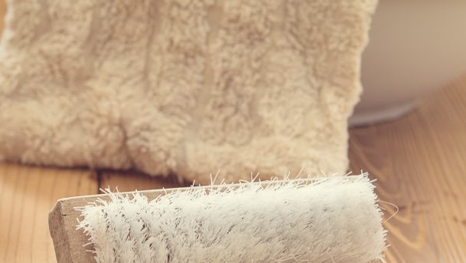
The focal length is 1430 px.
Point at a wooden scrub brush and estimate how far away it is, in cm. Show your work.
Pixel: (215, 245)
Edge pixels: (59, 261), (382, 229)
Span in pixels = sqrt((382 - 59)^2 + (261 - 229)^2) = 325 px
Real span: about 9.8 cm
Distance from the camera = focal length * real span / span in pixels = 1430 * 9.8 / 325 = 43.1 cm
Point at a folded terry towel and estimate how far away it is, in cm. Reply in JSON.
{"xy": [178, 56], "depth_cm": 53.0}
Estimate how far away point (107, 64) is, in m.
0.539
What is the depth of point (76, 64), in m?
0.539
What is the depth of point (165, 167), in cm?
53.0
